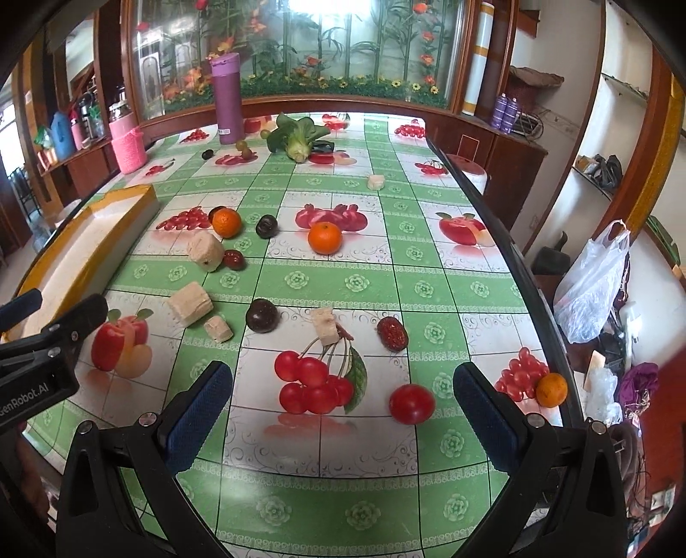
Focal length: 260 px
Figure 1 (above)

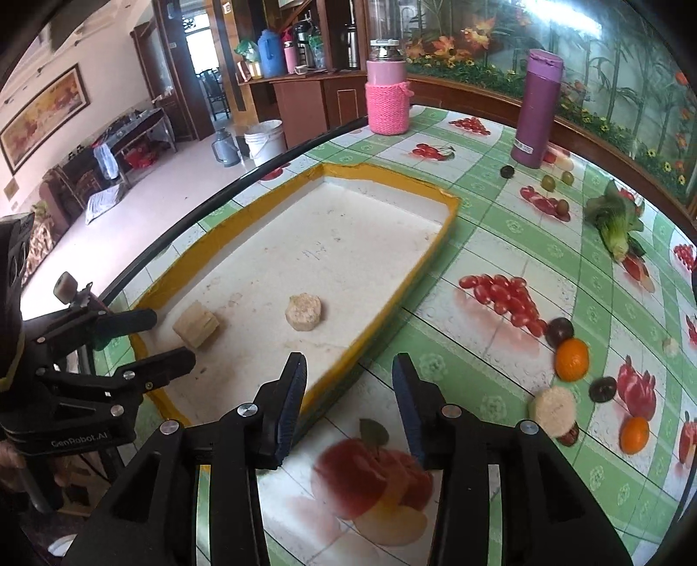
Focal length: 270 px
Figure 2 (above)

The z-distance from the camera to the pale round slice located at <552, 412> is 0.121 m.
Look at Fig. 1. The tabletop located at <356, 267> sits 0.265 m from the camera.
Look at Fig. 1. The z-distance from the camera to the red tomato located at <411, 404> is 0.159 m.
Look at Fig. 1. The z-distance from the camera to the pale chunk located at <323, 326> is 0.187 m.
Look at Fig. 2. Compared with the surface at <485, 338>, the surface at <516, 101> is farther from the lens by 0.546 m.
